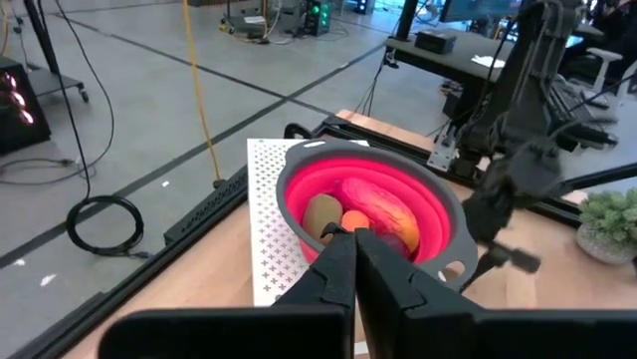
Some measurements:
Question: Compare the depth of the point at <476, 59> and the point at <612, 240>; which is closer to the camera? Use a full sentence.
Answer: Of the point at <476, 59> and the point at <612, 240>, the lower depth value goes to the point at <612, 240>.

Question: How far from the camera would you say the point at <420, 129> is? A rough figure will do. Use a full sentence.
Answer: The camera is separated from the point at <420, 129> by 113in.

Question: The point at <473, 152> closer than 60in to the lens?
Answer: yes

